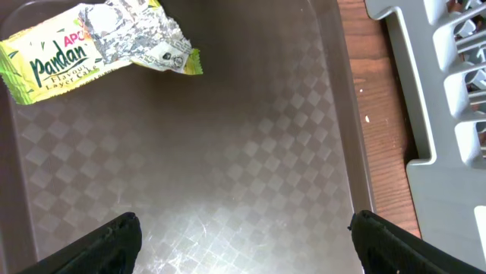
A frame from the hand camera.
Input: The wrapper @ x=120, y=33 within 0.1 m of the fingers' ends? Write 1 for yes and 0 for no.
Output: 0
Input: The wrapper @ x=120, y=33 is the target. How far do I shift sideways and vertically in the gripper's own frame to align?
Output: 0.102 m left, then 0.060 m up
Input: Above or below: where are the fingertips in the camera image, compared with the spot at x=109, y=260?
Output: above
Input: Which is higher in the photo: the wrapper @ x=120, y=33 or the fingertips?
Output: the wrapper @ x=120, y=33
